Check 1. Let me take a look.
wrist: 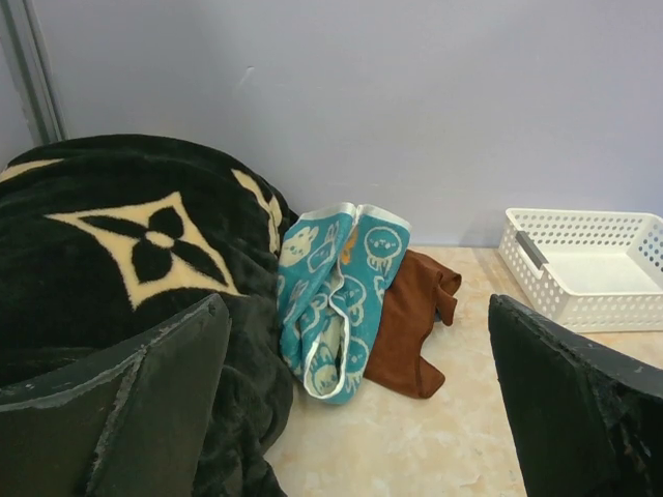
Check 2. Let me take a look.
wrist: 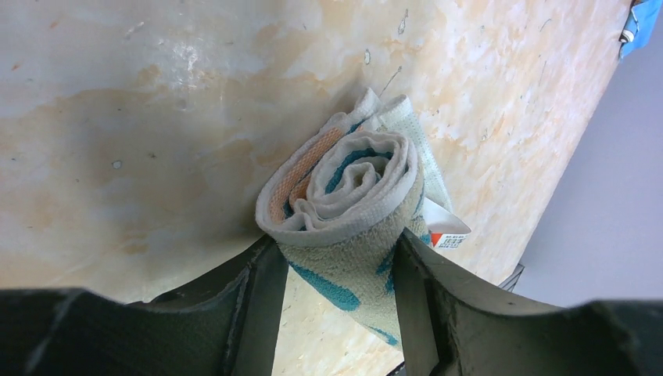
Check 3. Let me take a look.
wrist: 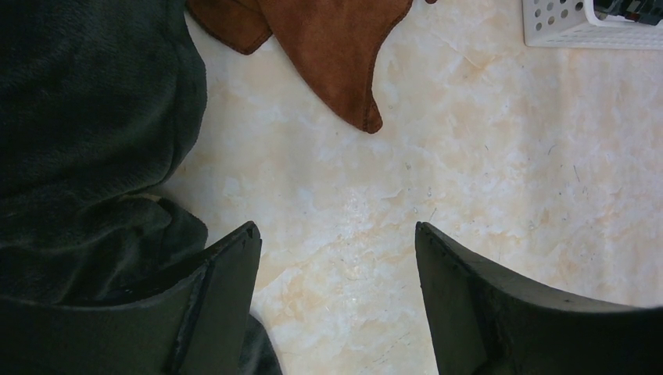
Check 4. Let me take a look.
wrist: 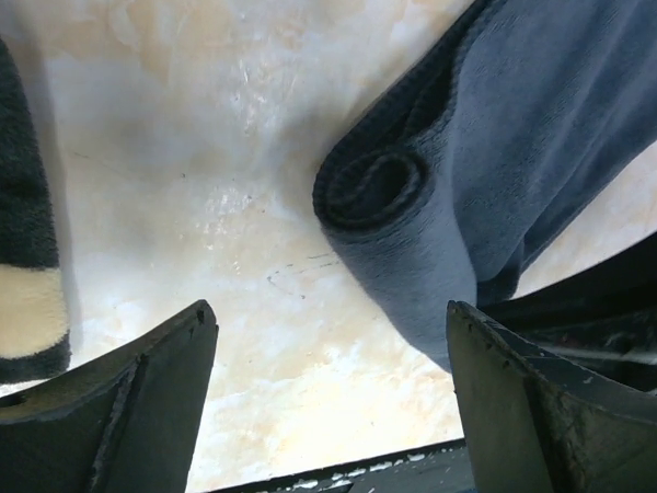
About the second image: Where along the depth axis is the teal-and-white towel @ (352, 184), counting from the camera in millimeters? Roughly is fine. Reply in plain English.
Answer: Relative to the camera, the teal-and-white towel @ (352, 184) sits at a depth of 124 millimeters.
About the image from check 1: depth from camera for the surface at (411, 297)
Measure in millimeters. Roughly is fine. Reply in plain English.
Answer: Looking through the camera, the surface at (411, 297) is about 555 millimeters away.
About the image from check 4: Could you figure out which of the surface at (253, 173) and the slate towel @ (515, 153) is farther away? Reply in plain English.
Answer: Of the surface at (253, 173) and the slate towel @ (515, 153), the one sitting further away is the slate towel @ (515, 153).
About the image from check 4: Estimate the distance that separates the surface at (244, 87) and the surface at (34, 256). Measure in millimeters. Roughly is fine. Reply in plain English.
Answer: The 3D distance between the surface at (244, 87) and the surface at (34, 256) comes to 81 millimeters.
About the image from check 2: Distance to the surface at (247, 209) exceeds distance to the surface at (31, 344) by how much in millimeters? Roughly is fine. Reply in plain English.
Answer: The difference in camera distance, the surface at (247, 209) minus the surface at (31, 344), is 101 millimeters.
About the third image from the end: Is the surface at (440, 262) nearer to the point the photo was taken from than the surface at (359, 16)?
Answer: yes
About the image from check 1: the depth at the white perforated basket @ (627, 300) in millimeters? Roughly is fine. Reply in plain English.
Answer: From the lens, the white perforated basket @ (627, 300) is about 569 millimeters away.
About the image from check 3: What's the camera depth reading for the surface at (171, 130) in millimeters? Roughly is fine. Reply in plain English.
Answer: The z-distance from the camera to the surface at (171, 130) is 209 millimeters.
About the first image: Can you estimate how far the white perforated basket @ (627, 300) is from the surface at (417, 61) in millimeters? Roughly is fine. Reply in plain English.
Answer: The 3D distance between the surface at (417, 61) and the white perforated basket @ (627, 300) comes to 427 millimeters.
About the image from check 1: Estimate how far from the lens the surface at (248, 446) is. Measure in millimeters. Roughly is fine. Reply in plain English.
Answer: The distance from the camera to the surface at (248, 446) is 343 millimeters.
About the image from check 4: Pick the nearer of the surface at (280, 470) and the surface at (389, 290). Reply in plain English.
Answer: Of the surface at (280, 470) and the surface at (389, 290), the lower depth value goes to the surface at (389, 290).
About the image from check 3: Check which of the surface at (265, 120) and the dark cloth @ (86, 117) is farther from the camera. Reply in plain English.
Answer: Of the surface at (265, 120) and the dark cloth @ (86, 117), the one sitting further away is the surface at (265, 120).
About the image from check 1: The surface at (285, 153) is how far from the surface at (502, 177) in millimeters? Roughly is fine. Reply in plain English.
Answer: The straight-line distance between the surface at (502, 177) and the surface at (285, 153) is 354 millimeters.
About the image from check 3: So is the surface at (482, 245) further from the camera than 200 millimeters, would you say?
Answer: yes
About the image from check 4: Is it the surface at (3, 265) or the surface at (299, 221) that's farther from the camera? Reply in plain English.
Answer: Of the surface at (3, 265) and the surface at (299, 221), the one with the larger depth is the surface at (299, 221).
